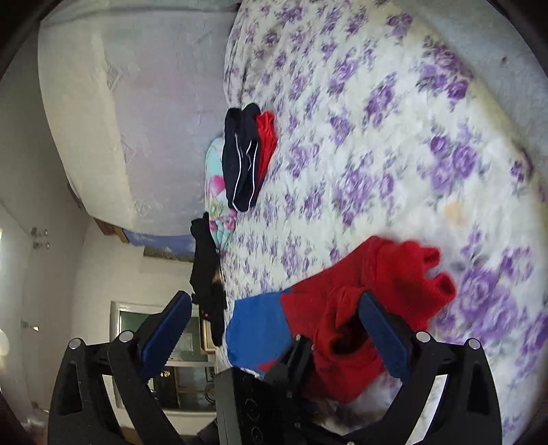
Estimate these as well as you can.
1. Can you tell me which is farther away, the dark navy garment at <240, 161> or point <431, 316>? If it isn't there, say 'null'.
the dark navy garment at <240, 161>
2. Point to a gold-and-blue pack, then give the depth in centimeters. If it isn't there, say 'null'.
null
